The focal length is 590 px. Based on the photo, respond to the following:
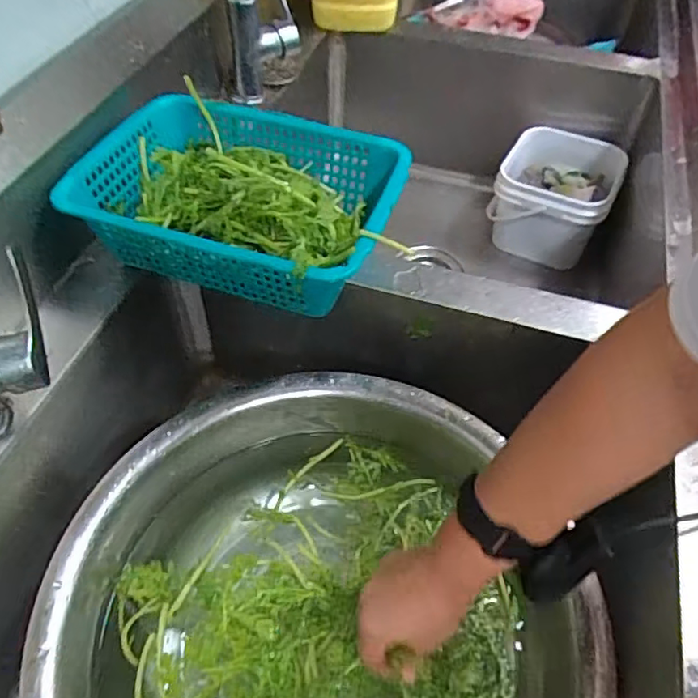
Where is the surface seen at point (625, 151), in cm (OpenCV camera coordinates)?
(43.7, -31.1, 93.1)

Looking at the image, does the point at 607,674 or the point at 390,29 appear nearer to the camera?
the point at 607,674

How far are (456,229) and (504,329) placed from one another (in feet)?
1.900

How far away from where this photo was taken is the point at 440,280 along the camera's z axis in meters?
0.605

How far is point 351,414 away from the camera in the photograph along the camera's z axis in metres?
0.662

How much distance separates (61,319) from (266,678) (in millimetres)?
383

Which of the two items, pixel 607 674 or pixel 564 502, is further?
pixel 607 674

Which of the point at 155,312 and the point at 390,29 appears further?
the point at 390,29

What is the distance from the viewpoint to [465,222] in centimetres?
112.3

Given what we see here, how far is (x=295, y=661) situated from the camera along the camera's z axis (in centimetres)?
53.2

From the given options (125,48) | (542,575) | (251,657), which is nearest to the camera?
(542,575)

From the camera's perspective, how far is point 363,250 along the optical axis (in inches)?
19.32

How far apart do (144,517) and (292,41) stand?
2.105ft

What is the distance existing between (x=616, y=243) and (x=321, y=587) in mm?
710

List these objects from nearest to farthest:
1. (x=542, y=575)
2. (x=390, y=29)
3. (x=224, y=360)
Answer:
(x=542, y=575) → (x=224, y=360) → (x=390, y=29)

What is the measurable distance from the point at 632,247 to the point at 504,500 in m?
0.683

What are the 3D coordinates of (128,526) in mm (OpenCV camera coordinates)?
(-218, 175, 581)

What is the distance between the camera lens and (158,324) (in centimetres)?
71.5

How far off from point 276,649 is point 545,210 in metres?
0.710

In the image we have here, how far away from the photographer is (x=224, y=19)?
0.741m

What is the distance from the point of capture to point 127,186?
23.89 inches

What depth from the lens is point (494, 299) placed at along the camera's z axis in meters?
0.591

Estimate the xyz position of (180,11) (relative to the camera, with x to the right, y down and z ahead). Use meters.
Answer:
(-0.197, -0.394, 0.689)
